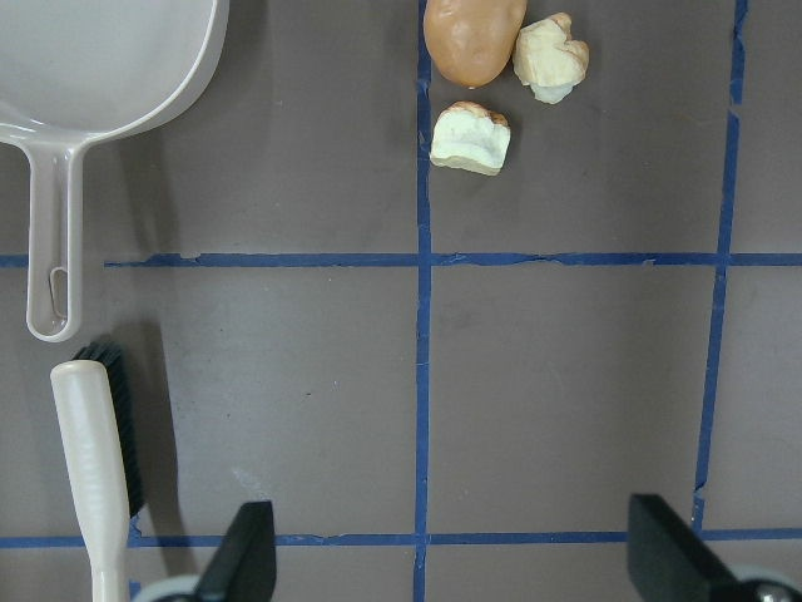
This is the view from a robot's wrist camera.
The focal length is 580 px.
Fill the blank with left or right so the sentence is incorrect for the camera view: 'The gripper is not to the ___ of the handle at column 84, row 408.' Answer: right
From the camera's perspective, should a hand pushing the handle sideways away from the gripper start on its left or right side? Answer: right
